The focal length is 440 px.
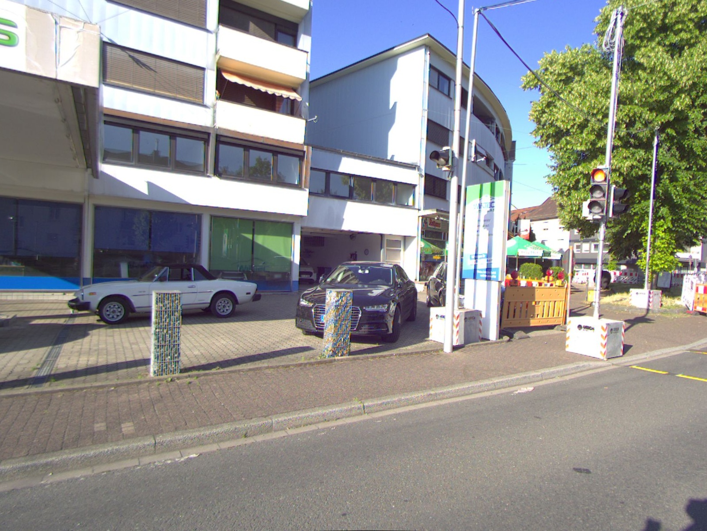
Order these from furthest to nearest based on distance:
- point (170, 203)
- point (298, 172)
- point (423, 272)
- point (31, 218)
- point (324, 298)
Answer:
point (423, 272)
point (298, 172)
point (170, 203)
point (31, 218)
point (324, 298)

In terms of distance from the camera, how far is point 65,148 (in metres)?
11.7

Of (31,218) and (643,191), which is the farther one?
(643,191)

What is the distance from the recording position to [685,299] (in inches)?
582

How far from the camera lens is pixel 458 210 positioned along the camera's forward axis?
8.23 m

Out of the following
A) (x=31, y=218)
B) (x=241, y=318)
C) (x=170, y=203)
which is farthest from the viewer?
(x=170, y=203)

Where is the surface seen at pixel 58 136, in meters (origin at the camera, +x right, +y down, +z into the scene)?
(-6.85, -2.89, 10.44)

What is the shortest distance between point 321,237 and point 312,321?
19491 millimetres

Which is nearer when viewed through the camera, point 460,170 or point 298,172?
point 460,170

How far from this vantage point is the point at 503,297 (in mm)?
9582

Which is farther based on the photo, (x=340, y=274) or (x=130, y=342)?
(x=340, y=274)

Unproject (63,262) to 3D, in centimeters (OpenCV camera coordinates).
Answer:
(-935, -10, 1447)

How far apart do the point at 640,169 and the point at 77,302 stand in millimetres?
17845

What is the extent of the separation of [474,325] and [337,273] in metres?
3.43

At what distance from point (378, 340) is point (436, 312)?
1303 mm

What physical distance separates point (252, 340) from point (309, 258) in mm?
19838

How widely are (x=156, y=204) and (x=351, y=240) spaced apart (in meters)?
11.2

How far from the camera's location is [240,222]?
56.9 feet

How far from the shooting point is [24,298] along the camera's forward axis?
13.1m

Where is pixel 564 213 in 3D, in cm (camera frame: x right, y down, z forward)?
(835, -196, 1685)

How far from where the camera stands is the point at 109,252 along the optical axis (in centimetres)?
1502

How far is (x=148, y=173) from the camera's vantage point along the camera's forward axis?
14911mm

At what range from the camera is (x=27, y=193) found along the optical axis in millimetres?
13934
